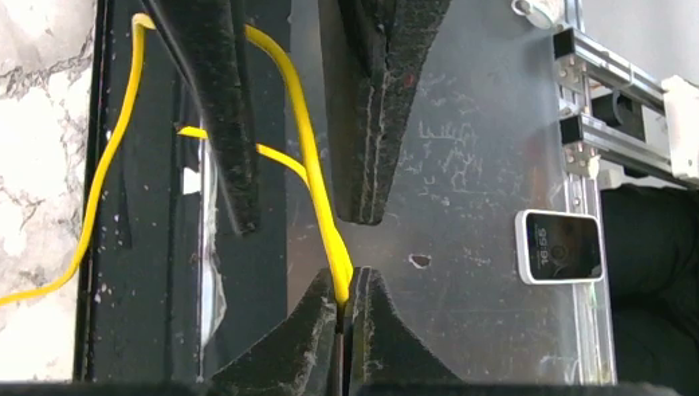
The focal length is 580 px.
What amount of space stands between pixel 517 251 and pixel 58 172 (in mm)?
427

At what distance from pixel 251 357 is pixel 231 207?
0.100 ft

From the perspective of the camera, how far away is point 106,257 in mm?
330

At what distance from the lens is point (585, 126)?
2.252ft

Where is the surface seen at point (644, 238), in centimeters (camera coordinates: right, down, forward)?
(44.2, 6.0, 84.4)

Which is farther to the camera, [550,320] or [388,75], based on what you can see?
[550,320]

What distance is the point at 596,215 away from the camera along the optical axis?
696 mm

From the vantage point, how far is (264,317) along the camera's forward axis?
38.3cm

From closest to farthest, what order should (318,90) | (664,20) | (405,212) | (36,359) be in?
(36,359) → (318,90) → (405,212) → (664,20)

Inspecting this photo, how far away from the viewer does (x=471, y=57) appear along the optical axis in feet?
1.922

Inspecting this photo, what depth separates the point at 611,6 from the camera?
214.0cm

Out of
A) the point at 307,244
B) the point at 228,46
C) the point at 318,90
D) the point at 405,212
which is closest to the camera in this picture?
the point at 228,46

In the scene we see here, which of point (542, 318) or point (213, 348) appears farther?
point (542, 318)

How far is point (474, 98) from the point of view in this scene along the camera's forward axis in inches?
22.73

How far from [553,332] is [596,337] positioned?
0.087m

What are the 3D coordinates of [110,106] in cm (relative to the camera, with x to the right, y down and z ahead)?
(-13.9, -5.3, 34.6)

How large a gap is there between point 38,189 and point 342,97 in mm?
258

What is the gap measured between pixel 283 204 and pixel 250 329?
8.9 centimetres

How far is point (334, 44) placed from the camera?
0.383ft

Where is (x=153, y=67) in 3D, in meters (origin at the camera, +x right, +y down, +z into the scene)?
(-0.121, -0.080, 0.366)

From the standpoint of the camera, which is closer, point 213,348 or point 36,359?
point 36,359

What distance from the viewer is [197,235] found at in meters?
0.366

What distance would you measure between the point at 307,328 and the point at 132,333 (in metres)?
0.262
